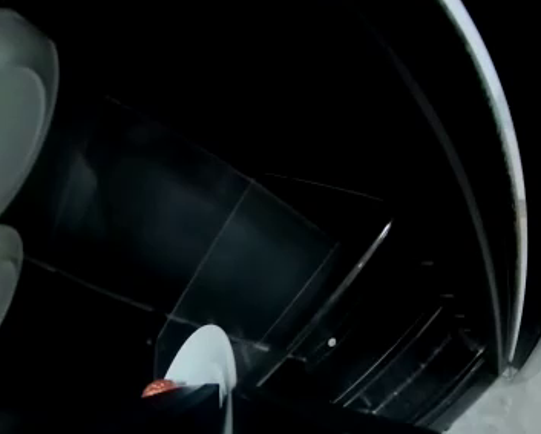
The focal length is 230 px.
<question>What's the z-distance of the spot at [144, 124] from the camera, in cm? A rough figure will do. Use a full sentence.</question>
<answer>Relative to the camera, the spot at [144, 124] sits at a depth of 28 cm.</answer>
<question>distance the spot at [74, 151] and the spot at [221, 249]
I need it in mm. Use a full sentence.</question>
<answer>The segment joining the spot at [74, 151] and the spot at [221, 249] has a length of 261 mm.</answer>
